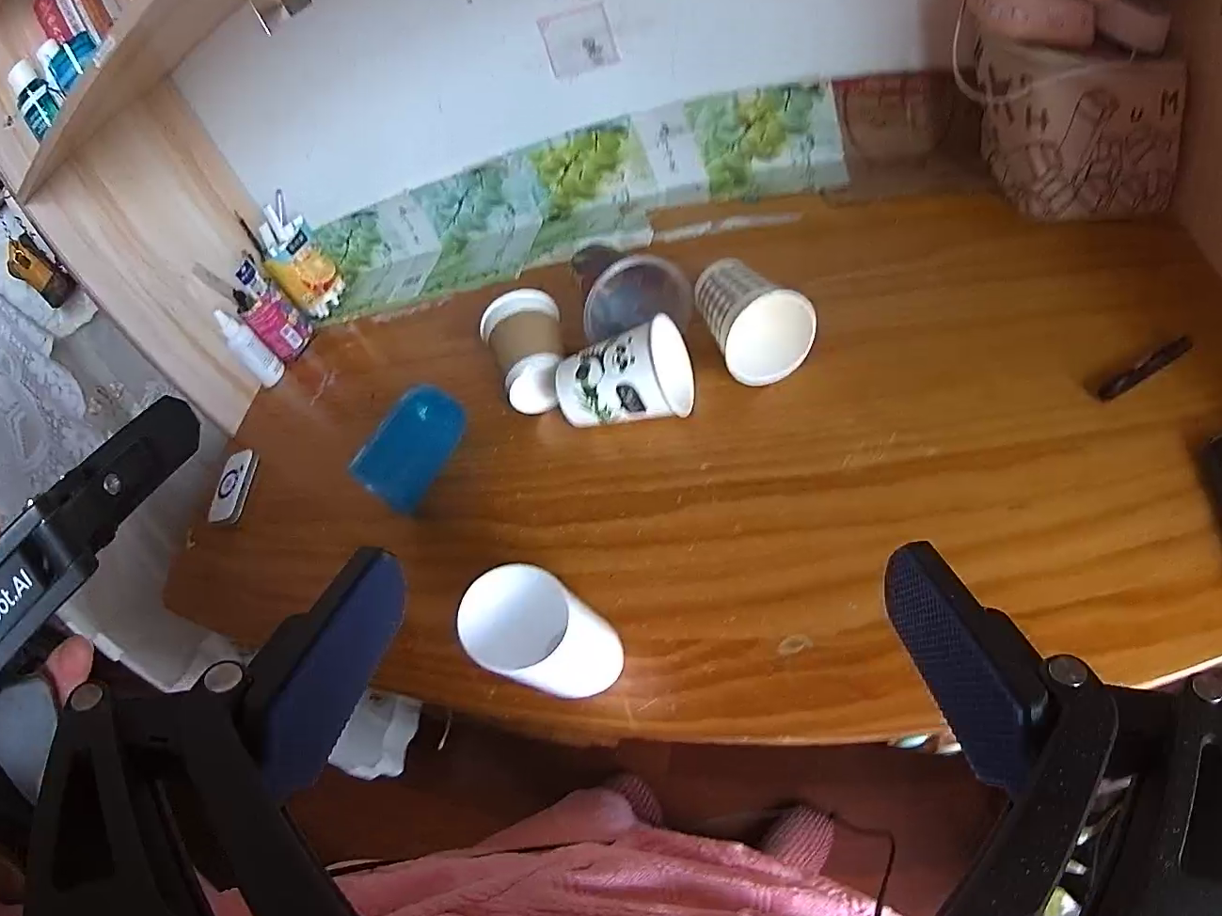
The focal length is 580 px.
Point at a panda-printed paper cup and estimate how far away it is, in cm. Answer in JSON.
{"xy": [630, 376], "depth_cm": 38.8}
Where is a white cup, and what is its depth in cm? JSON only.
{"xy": [521, 627], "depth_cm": 26.8}
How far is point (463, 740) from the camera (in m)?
0.996
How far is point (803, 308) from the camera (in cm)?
39.0
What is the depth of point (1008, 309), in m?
0.387
